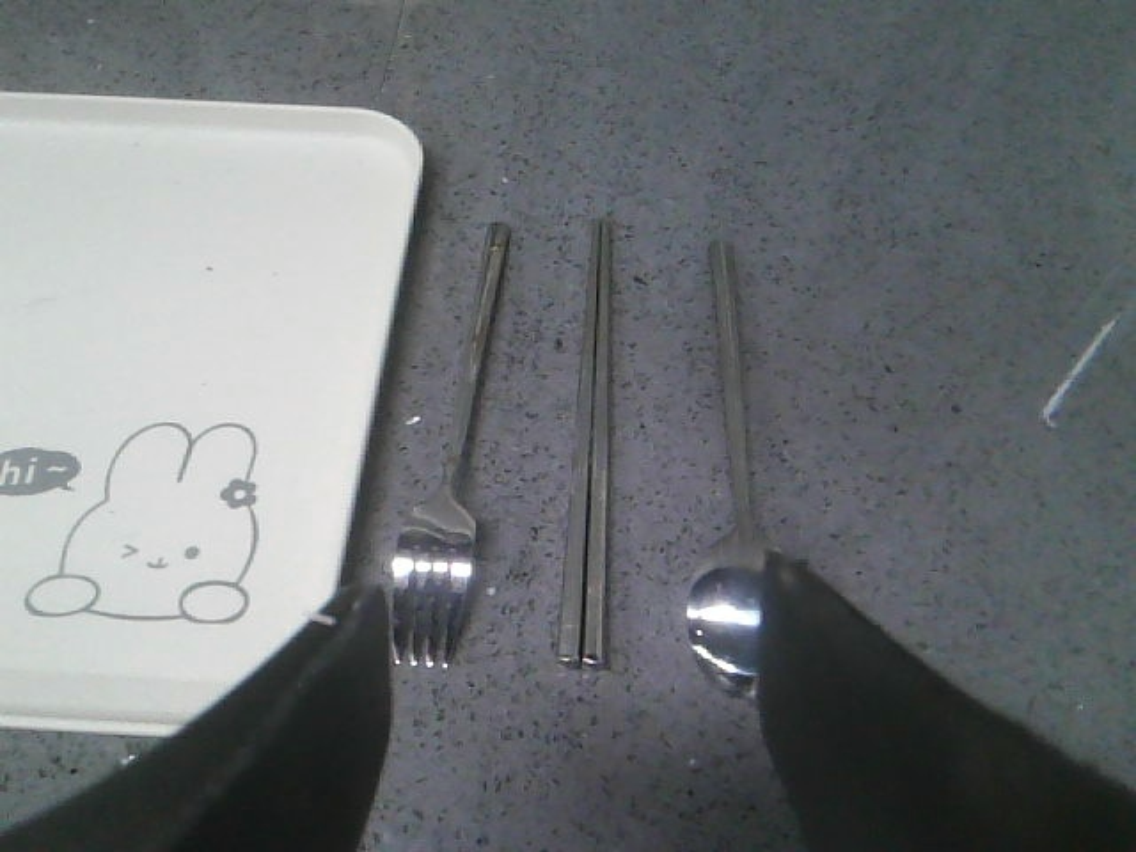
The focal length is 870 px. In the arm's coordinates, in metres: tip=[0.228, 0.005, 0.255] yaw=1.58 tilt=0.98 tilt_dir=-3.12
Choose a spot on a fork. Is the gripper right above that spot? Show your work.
Fork: at (435, 560)
Going straight down, the gripper lands at: (603, 846)
Error right in the picture: about -0.050 m
Error up in the picture: about 0.081 m
Picture right, in the arm's axes = (cos(yaw), sin(yaw)) = (cos(1.58), sin(1.58)) = (-0.009, 1.000)
Picture up, in the arm's axes = (-sin(yaw), cos(yaw)) = (-1.000, -0.009)
Move = error right * picture right + error up * picture up = -0.050 * (-0.009, 1.000) + 0.081 * (-1.000, -0.009) = (-0.081, -0.051) m
Goal = tip + move = (0.228, 0.005) + (-0.081, -0.051) = (0.147, -0.046) m
Distance to move = sqrt((-0.081)^2 + (-0.051)^2) = 0.096 m
Lined up (within 0.02 m)? 0.096 >= 0.02, so no
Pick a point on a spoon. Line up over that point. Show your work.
Spoon: at (723, 604)
Going straight down, the gripper lands at: (603, 846)
Error right in the picture: about 0.040 m
Error up in the picture: about 0.067 m
Picture right, in the arm's axes = (cos(yaw), sin(yaw)) = (cos(1.58), sin(1.58)) = (-0.009, 1.000)
Picture up, in the arm's axes = (-sin(yaw), cos(yaw)) = (-1.000, -0.009)
Move = error right * picture right + error up * picture up = 0.040 * (-0.009, 1.000) + 0.067 * (-1.000, -0.009) = (-0.067, 0.039) m
Goal = tip + move = (0.228, 0.005) + (-0.067, 0.039) = (0.161, 0.044) m
Distance to move = sqrt((-0.067)^2 + 0.039^2) = 0.078 m
Lined up before moving (within 0.02 m)? 0.078 >= 0.02, so no
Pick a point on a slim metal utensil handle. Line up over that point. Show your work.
Slim metal utensil handle: at (499, 231)
Going straight down, the gripper lands at: (603, 846)
Error right in the picture: about -0.034 m
Error up in the picture: about 0.228 m
Picture right, in the arm's axes = (cos(yaw), sin(yaw)) = (cos(1.58), sin(1.58)) = (-0.009, 1.000)
Picture up, in the arm's axes = (-sin(yaw), cos(yaw)) = (-1.000, -0.009)
Move = error right * picture right + error up * picture up = -0.034 * (-0.009, 1.000) + 0.228 * (-1.000, -0.009) = (-0.228, -0.036) m
Goal = tip + move = (0.228, 0.005) + (-0.228, -0.036) = (0.000, -0.031) m
Distance to move = sqrt((-0.228)^2 + (-0.036)^2) = 0.231 m
Lined up before moving (within 0.02 m)? 0.231 >= 0.02, so no
